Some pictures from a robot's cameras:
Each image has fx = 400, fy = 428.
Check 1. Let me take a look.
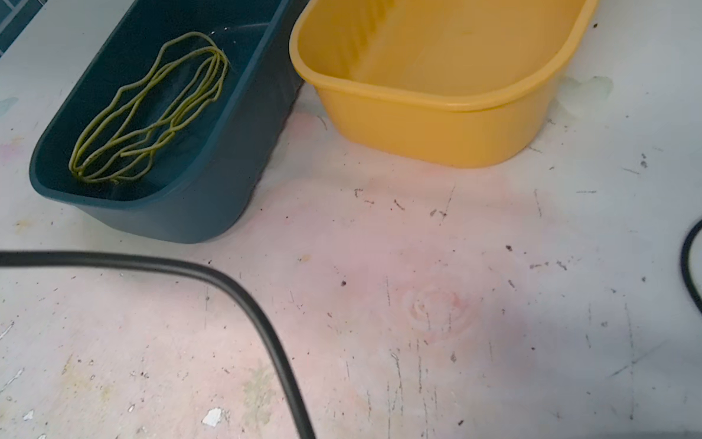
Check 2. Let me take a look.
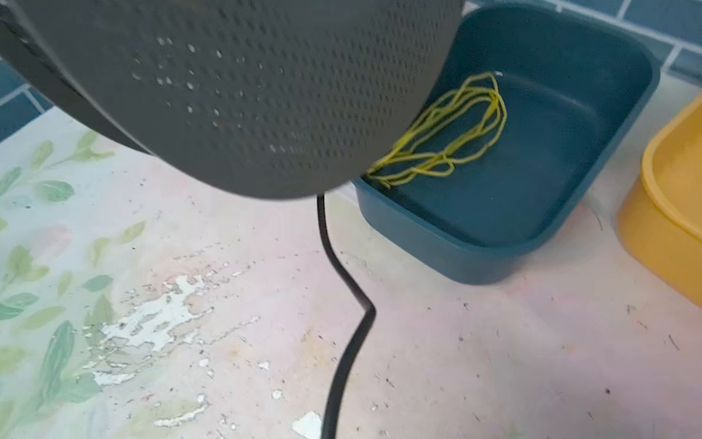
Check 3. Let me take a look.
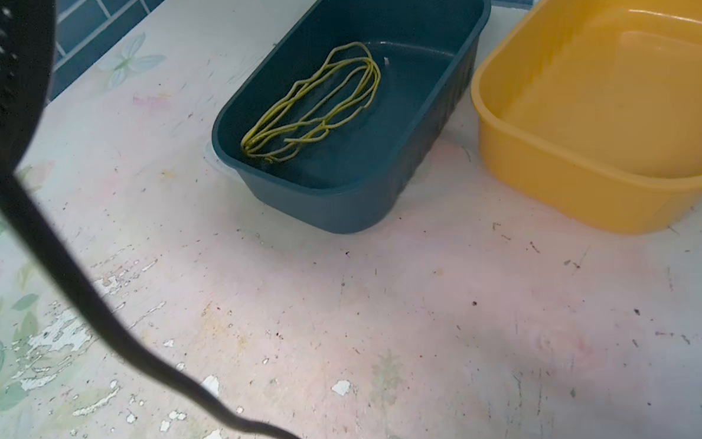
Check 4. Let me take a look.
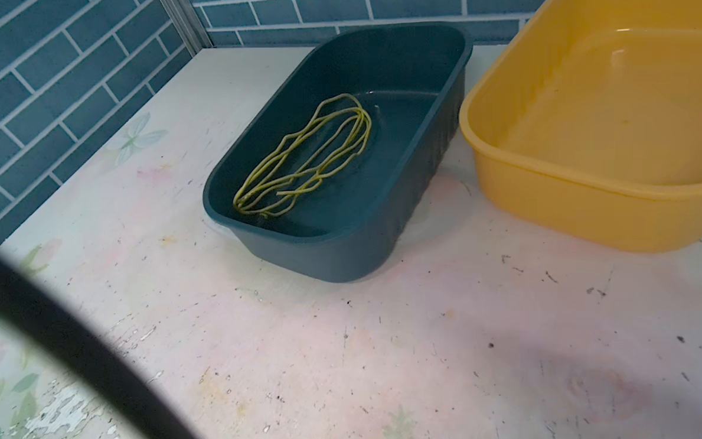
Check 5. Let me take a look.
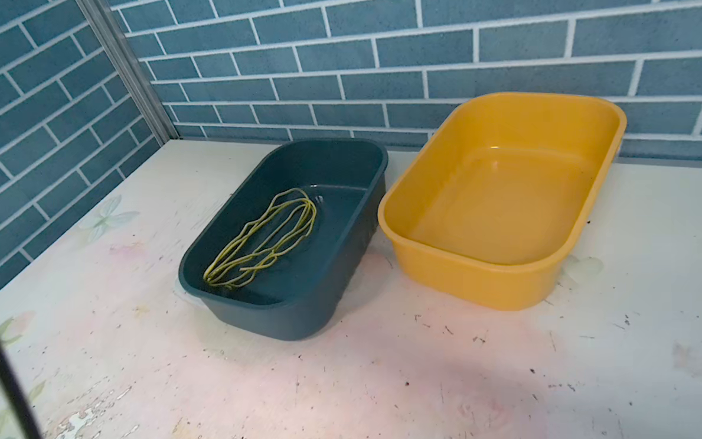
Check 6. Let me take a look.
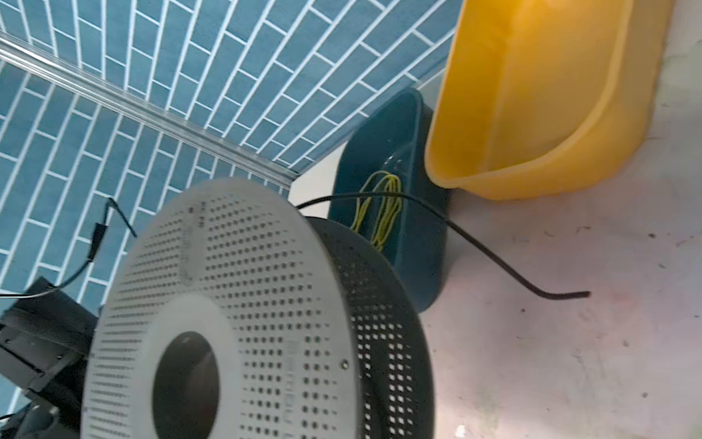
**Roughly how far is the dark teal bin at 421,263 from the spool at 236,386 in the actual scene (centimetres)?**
25.6

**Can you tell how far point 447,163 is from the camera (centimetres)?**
38.8

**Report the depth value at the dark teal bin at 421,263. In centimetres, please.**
38.4

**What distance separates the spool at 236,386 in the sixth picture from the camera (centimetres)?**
15.6

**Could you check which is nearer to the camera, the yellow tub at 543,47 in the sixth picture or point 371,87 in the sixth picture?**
yellow tub at 543,47 in the sixth picture

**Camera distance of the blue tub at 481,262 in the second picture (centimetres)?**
26.7

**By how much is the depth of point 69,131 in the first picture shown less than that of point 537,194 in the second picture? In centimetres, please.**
5.1

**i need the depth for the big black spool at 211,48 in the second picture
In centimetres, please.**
10.9

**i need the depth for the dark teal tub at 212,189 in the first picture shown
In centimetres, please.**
24.5

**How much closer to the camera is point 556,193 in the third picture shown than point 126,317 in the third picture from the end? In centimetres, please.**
6.7

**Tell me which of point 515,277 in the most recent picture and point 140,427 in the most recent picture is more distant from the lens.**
point 515,277 in the most recent picture

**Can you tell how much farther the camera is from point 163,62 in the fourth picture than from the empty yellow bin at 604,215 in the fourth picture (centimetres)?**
48.6

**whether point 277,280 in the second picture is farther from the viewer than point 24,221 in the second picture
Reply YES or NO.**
NO

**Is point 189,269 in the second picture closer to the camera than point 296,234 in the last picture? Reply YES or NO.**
NO

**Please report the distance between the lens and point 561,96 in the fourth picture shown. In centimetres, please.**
36.8

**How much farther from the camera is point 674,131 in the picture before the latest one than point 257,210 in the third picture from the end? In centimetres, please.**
10.0

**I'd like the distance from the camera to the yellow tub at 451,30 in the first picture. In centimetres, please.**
32.6

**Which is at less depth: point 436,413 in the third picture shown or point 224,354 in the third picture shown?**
point 436,413 in the third picture shown

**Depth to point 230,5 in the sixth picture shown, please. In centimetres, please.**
57.1

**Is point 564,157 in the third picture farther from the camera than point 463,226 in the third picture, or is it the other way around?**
point 463,226 in the third picture

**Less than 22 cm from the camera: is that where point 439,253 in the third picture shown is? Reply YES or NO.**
NO

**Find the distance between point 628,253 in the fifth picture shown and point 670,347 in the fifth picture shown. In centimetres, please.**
9.0

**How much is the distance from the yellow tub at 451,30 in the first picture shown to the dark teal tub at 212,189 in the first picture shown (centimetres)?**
21.4

